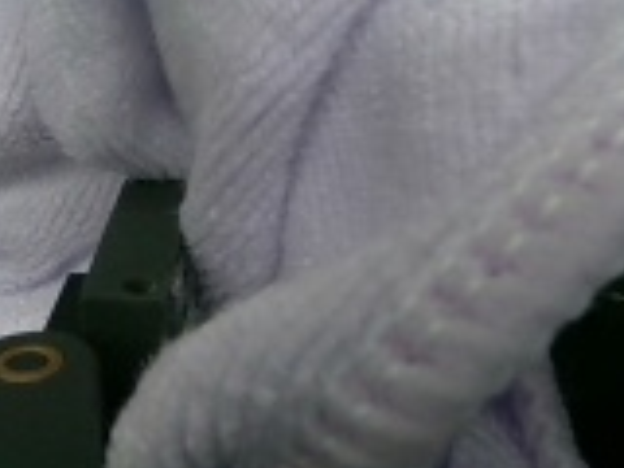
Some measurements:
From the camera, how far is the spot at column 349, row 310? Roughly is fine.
7 cm

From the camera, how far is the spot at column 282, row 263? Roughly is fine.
9 cm

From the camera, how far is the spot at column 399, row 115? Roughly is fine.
7 cm

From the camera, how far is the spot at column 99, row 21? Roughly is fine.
9 cm

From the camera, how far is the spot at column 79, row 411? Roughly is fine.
7 cm

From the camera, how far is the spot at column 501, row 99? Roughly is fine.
7 cm

